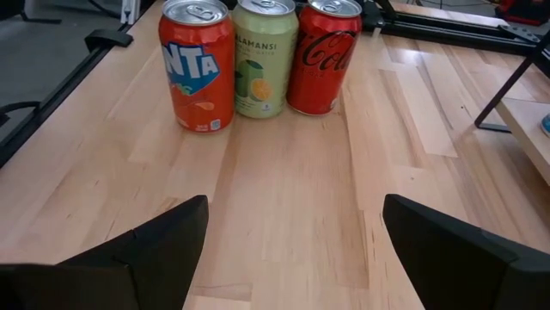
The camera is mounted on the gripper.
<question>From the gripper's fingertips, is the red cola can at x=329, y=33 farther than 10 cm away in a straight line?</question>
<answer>Yes</answer>
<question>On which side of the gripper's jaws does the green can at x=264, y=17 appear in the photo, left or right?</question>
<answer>Left</answer>
